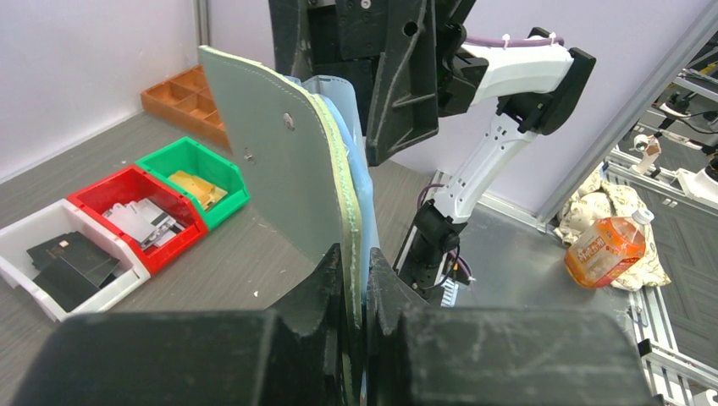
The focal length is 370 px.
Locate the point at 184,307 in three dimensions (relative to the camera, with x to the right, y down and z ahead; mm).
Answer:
(-276, 162, 576)

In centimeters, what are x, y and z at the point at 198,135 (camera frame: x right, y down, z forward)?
(-38.0, -16.5, 86.5)

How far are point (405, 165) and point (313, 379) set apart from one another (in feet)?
3.197

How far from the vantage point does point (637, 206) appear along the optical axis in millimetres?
896

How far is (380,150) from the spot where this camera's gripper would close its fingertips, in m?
0.055

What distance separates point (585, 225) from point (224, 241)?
81.5cm

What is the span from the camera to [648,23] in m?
0.644

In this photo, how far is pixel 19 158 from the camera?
686 mm

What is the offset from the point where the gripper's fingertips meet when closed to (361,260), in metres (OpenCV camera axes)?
(0.003, 0.000, -0.033)

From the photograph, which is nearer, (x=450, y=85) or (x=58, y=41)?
(x=450, y=85)

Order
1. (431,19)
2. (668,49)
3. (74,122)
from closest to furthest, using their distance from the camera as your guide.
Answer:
1. (431,19)
2. (668,49)
3. (74,122)

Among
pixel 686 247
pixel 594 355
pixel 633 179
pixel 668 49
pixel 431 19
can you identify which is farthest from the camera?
pixel 686 247

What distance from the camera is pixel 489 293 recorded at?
2.424 ft

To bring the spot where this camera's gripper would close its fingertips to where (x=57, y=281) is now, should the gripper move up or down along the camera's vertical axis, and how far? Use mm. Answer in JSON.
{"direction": "down", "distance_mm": 92}

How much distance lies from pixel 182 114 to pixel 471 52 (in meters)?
0.711

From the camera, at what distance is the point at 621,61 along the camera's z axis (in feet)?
2.268

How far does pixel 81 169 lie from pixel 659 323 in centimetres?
124.6

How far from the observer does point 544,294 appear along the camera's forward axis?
2.518 feet

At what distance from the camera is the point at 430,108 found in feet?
0.751

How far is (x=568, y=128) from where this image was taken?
79.8cm

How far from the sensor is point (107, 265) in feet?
1.846

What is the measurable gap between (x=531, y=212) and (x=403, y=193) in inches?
13.61

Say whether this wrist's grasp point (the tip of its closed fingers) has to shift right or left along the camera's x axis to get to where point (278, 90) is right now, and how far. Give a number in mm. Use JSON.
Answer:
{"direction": "left", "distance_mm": 30}

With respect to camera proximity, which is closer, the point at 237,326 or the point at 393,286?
the point at 237,326

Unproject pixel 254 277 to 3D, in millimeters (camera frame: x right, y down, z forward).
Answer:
(-182, 127, 641)

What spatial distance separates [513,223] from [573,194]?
16.4cm
